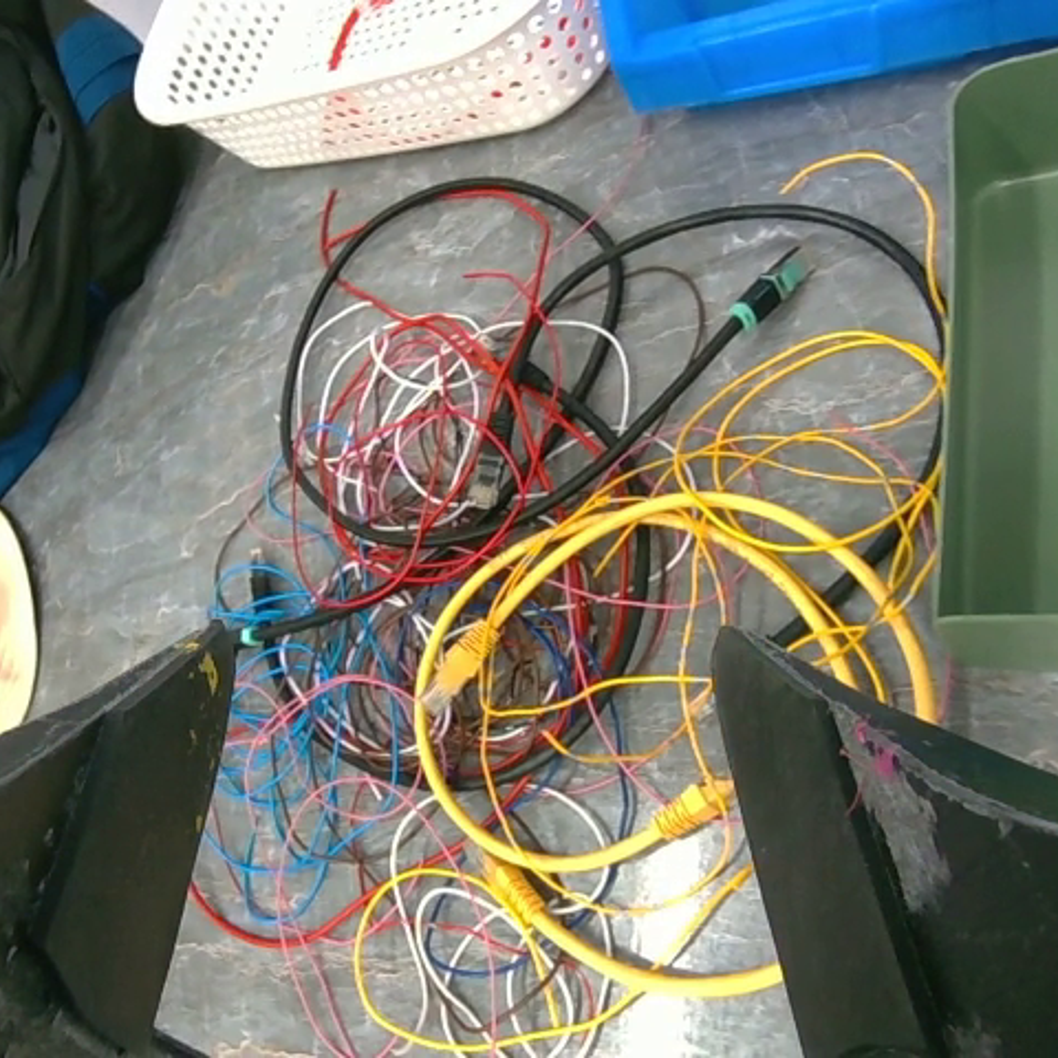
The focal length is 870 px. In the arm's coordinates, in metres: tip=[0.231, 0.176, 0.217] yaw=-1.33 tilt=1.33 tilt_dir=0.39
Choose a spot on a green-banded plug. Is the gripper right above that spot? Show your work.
Green-banded plug: at (763, 289)
Where the gripper would land: (777, 786)
Offset right in the picture ≈ 0.027 m
Offset up in the picture ≈ 0.195 m
Picture right, in the arm's axes = (cos(yaw), sin(yaw)) = (cos(-1.33), sin(-1.33)) = (0.238, -0.971)
Picture up, in the arm's axes = (-sin(yaw), cos(yaw)) = (0.971, 0.238)
Move = offset right · picture right + offset up · picture up = 0.027 · (0.238, -0.971) + 0.195 · (0.971, 0.238) = (0.196, 0.020) m
Goal = tip + move = (0.231, 0.176) + (0.196, 0.020) = (0.427, 0.196) m
Length of the move = √(0.196² + 0.020²) = 0.197 m
Lined up (within 0.02 m)? 0.197 ≥ 0.02, so no
